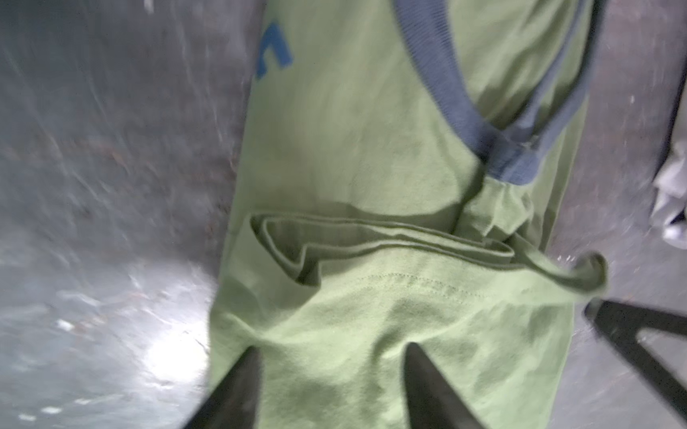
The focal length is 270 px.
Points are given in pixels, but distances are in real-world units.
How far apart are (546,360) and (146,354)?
10.92 inches

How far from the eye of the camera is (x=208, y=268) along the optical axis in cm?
12.0

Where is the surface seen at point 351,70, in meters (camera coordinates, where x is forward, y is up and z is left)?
(0.119, 0.059, -0.003)

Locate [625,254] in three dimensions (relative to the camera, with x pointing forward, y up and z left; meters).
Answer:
(0.297, -0.040, -0.297)

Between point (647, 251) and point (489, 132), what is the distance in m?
0.324

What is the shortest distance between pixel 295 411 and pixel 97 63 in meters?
0.165

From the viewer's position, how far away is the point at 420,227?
0.141 meters

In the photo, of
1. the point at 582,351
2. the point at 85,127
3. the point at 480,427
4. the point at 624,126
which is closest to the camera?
the point at 480,427

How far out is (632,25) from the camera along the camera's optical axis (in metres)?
0.224

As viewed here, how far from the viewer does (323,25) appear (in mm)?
112

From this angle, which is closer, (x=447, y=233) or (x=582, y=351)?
(x=447, y=233)

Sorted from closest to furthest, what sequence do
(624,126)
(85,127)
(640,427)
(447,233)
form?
(85,127) < (447,233) < (624,126) < (640,427)

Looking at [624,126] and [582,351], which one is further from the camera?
[582,351]

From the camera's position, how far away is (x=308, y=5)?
111 mm

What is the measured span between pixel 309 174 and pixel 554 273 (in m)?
0.162

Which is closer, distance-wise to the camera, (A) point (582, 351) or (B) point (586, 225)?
(B) point (586, 225)

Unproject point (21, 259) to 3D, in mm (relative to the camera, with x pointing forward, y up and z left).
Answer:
(92, -15, 116)

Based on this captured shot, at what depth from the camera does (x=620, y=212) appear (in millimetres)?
276

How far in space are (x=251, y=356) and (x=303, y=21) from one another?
0.121 metres

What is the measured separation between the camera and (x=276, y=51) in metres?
0.110

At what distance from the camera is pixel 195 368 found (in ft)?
0.411

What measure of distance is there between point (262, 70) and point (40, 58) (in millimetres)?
73

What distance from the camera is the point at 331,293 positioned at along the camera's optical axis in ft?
0.407
